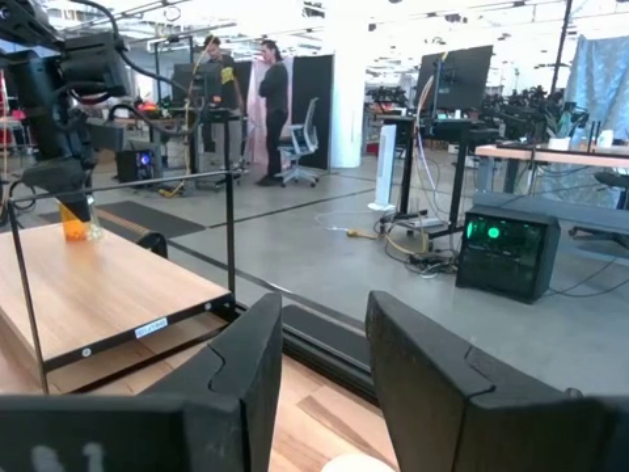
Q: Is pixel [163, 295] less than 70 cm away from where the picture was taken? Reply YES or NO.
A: YES.
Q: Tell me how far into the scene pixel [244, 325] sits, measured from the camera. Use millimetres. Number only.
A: 84
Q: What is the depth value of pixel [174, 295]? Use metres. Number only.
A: 0.455
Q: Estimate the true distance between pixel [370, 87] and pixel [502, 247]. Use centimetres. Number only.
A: 349.6
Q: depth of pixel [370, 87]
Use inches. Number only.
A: 214.9
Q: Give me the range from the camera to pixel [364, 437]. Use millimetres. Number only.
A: 337
